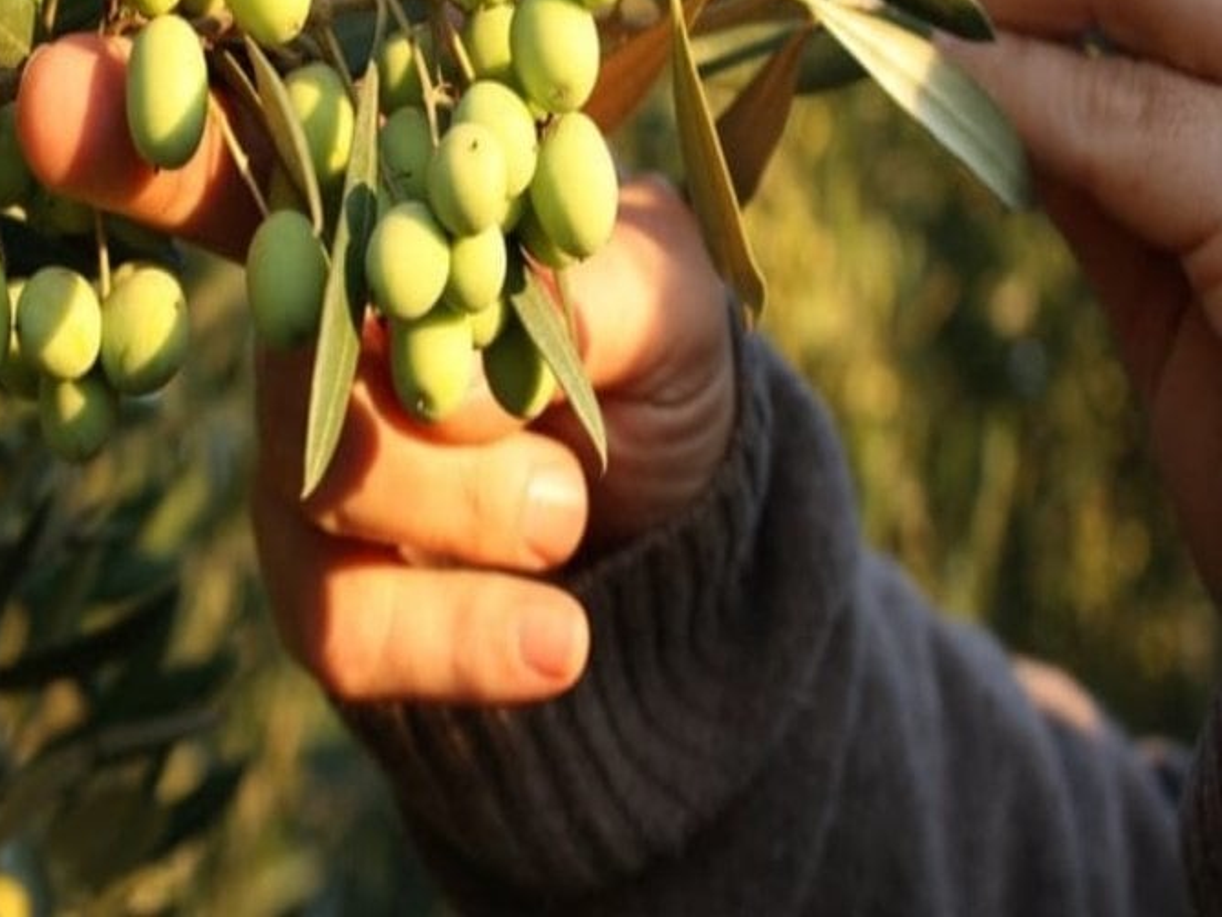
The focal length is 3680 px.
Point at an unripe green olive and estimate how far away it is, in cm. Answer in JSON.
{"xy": [167, 92], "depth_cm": 52.8}
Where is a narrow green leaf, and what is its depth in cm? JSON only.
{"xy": [343, 291], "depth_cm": 52.5}
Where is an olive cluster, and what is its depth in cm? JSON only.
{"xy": [487, 103], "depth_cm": 53.1}
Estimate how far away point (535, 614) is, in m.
0.751
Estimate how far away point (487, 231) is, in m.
0.532
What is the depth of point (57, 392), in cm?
56.7
